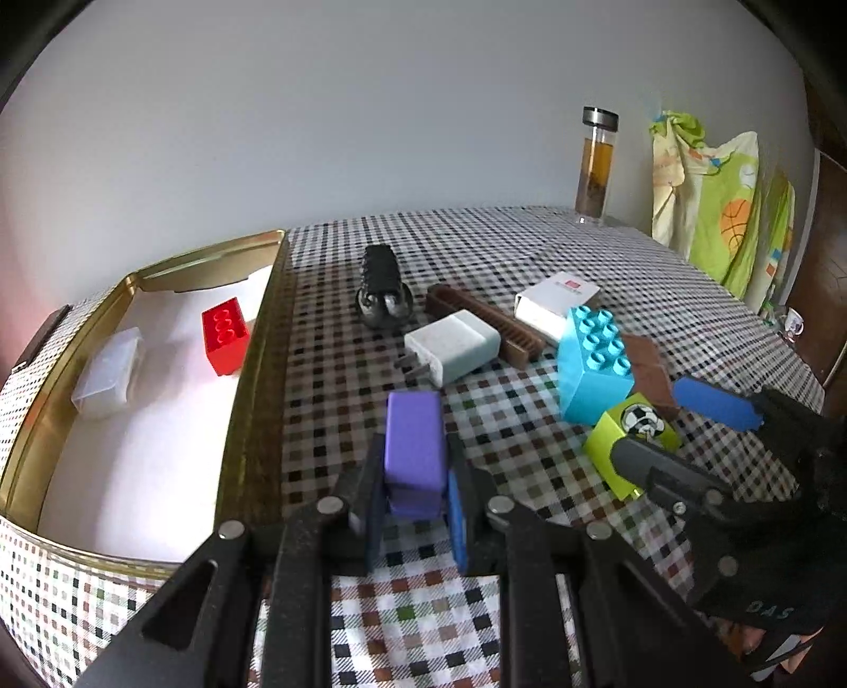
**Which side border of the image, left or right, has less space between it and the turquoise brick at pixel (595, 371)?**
Right.

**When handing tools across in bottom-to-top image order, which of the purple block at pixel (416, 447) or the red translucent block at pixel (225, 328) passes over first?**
The purple block.

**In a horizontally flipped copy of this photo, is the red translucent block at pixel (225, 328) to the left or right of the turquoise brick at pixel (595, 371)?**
Right.

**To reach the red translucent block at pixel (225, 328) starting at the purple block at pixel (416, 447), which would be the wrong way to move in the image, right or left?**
Right.

